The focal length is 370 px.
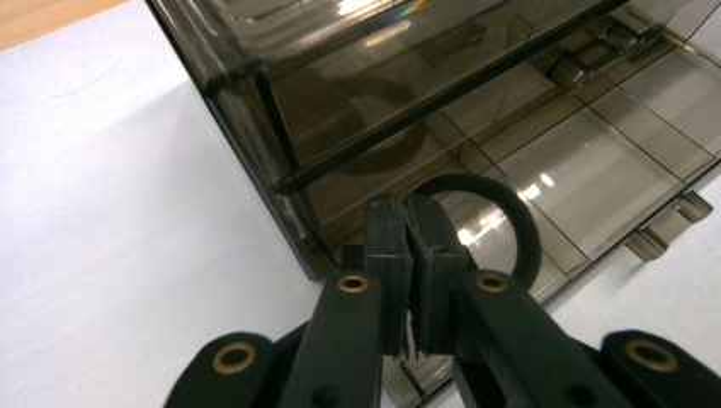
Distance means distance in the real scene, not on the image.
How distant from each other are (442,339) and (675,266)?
0.409 feet

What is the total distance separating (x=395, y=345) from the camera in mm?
81

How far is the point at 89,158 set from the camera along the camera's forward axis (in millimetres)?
176

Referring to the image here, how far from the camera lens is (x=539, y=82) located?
12.7 cm

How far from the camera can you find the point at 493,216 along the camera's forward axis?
0.507ft

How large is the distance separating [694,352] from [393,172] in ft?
0.423

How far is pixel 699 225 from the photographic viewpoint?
151 millimetres

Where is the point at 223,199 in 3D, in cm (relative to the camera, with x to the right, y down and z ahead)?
(-6.1, -0.2, 16.4)

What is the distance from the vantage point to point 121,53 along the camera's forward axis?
0.684 feet

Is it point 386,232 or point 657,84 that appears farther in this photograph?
point 657,84

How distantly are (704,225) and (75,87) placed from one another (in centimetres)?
30.8

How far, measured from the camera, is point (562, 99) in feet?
0.591

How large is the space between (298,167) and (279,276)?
0.256 feet

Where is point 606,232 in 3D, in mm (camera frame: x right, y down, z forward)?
(101, 11, 151)

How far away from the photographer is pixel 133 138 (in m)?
0.181

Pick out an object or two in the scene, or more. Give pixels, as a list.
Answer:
- black rubber band (517, 225)

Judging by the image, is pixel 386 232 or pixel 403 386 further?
pixel 403 386

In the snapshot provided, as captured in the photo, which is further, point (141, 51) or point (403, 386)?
point (141, 51)
